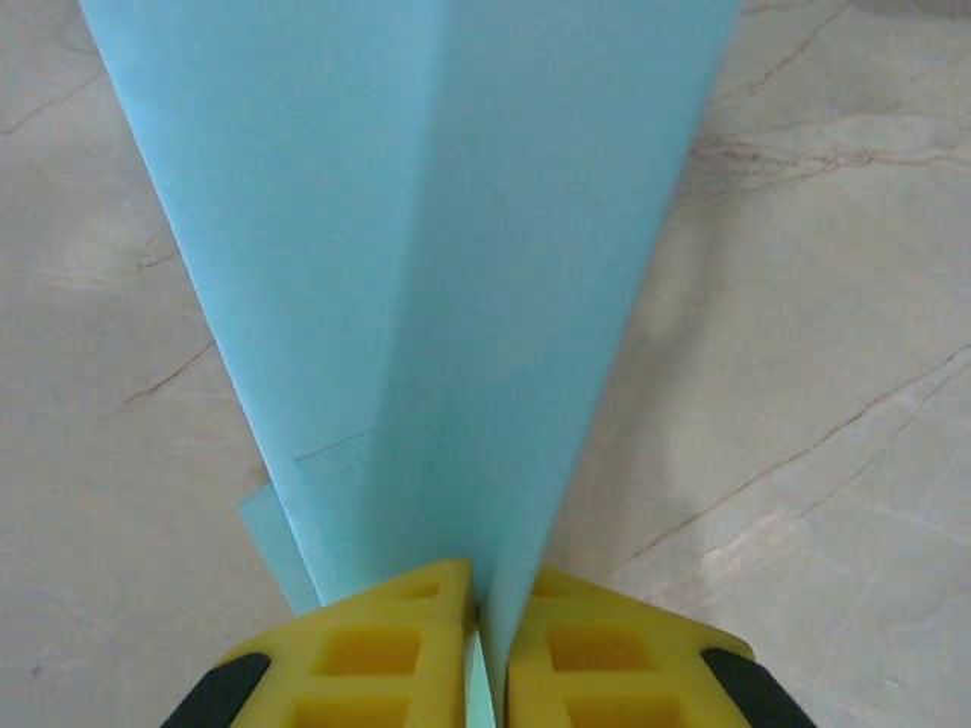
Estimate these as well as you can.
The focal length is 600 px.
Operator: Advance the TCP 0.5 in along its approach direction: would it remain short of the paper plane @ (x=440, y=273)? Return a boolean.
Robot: true
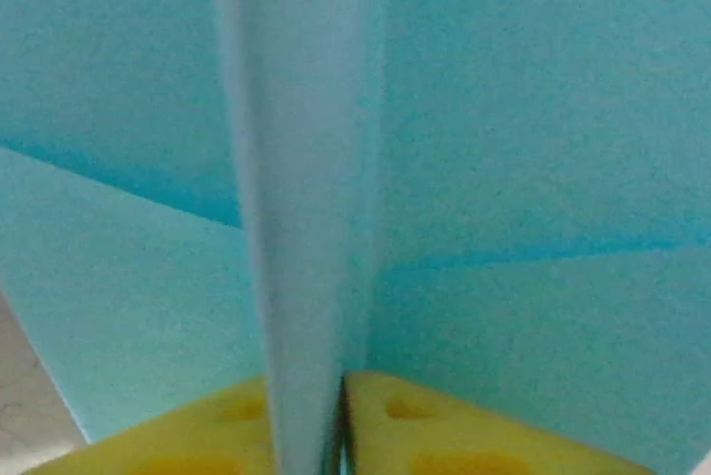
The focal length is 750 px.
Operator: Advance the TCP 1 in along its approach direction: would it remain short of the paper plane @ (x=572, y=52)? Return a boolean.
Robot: false
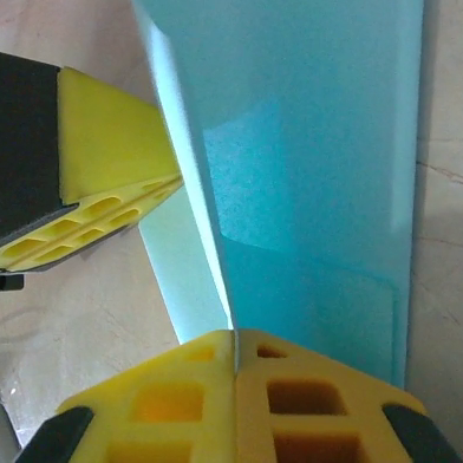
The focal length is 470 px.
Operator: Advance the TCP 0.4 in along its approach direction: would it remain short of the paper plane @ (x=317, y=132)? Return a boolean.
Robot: true
